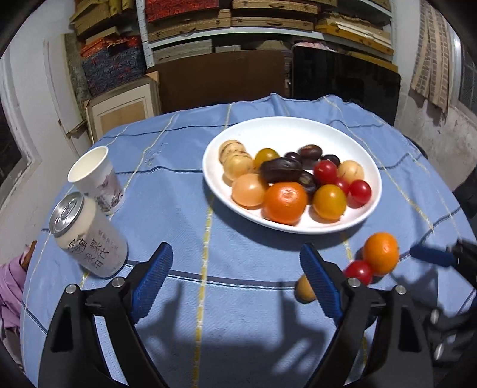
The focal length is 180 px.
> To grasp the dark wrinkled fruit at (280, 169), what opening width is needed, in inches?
1.0 inches
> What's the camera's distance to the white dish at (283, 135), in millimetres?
317 millimetres
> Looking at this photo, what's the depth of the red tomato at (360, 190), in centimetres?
18.1 centimetres
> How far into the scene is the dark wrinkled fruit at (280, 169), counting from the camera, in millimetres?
175 millimetres
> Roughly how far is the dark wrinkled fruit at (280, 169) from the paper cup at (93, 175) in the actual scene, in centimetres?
22.1 centimetres
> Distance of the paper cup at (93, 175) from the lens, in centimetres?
17.6 centimetres
